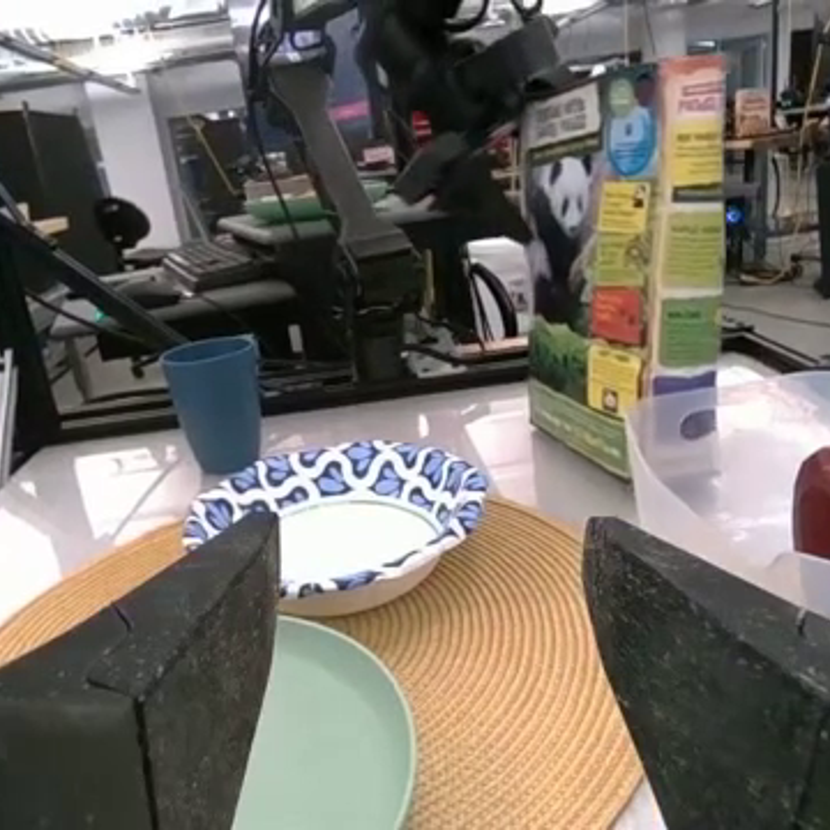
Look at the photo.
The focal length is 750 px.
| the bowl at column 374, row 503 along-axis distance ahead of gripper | 35.5 cm |
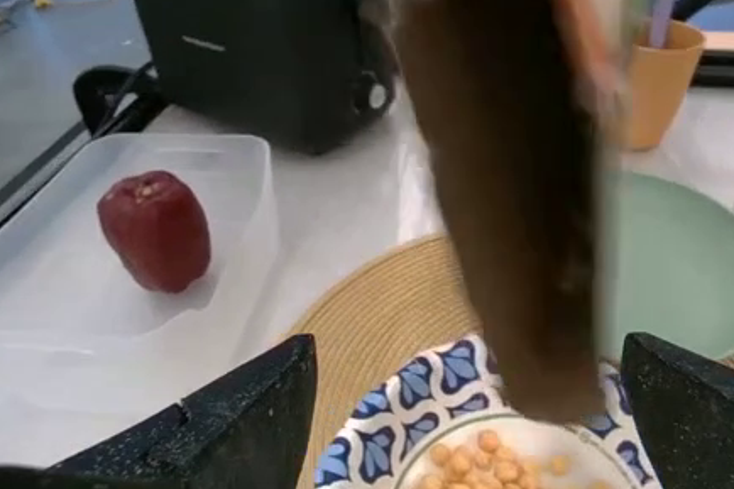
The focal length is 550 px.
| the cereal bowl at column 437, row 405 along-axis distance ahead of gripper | 15.8 cm |
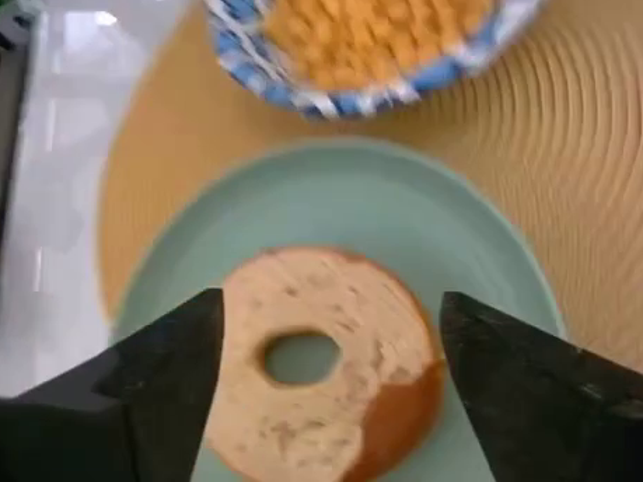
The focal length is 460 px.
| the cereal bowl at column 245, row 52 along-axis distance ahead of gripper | 16.7 cm |
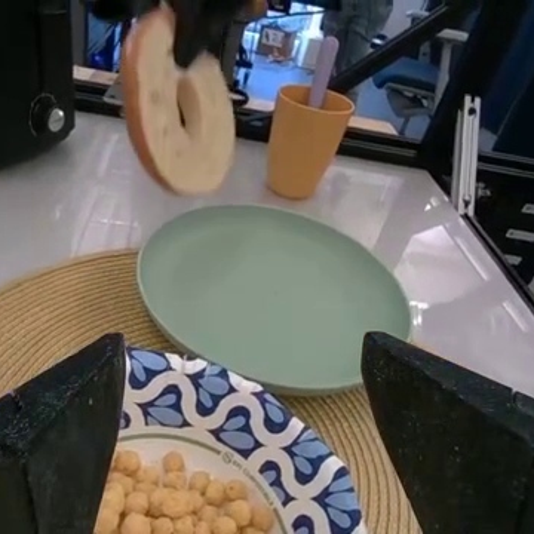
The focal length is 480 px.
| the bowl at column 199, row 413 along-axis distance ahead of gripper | 11.4 cm |
